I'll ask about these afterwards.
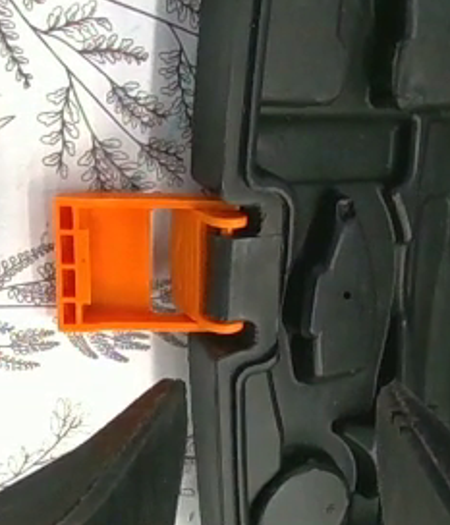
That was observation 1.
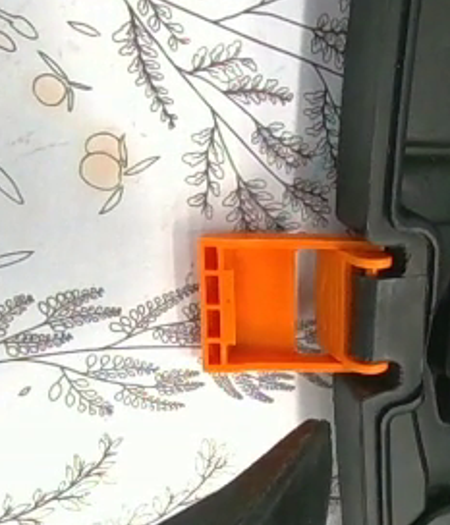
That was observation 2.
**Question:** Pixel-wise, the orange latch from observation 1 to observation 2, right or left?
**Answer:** Right

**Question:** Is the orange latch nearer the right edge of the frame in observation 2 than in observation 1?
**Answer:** Yes

